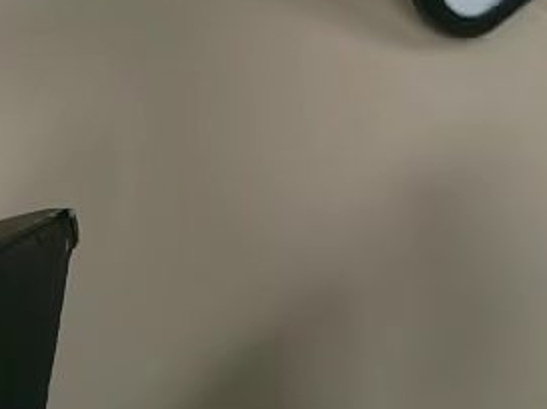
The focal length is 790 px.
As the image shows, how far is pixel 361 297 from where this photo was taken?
139mm

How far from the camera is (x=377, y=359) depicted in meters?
0.133

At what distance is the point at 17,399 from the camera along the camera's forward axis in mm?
80

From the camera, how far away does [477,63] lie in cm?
16.6

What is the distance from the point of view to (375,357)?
13.3cm
